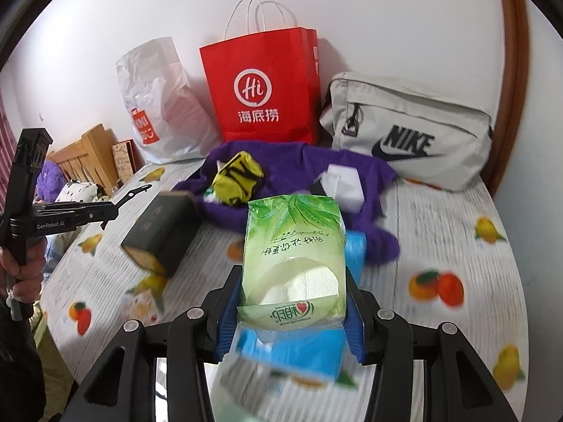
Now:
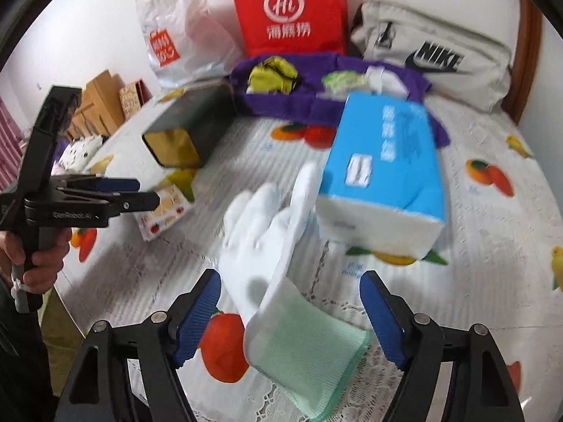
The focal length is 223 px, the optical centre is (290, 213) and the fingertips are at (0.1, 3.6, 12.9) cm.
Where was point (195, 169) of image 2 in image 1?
[166, 278]
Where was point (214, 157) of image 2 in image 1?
[181, 268]
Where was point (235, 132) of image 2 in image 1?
[199, 242]
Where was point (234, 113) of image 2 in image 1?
[199, 220]
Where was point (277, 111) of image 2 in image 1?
[233, 226]
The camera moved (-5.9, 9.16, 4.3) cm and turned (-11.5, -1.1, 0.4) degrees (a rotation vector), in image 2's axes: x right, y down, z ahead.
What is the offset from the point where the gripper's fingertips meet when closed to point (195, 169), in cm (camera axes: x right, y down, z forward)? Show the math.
Same point in image 1: (166, 278)
Lens distortion: too large to triangulate
Estimated depth: about 25.1 cm
Right of the camera: about -11.5 cm
Down from the camera: about -5.4 cm
From the fingertips = (right, down, depth) - fingertips = (-11.5, -5.4, 25.1) - (0.1, 3.6, 12.9) = (-11.6, -9.0, 12.2) cm
Between the fingers? no
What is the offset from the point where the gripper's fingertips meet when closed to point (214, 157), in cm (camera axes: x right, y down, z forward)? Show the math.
Same point in image 1: (181, 268)
Lens distortion: too large to triangulate
Estimated depth: about 26.0 cm
Right of the camera: about -9.4 cm
Down from the camera: about -7.0 cm
From the fingertips = (right, down, depth) - fingertips = (-9.4, -7.0, 26.0) - (0.1, 3.6, 12.9) = (-9.5, -10.6, 13.1) cm
Between the fingers? no
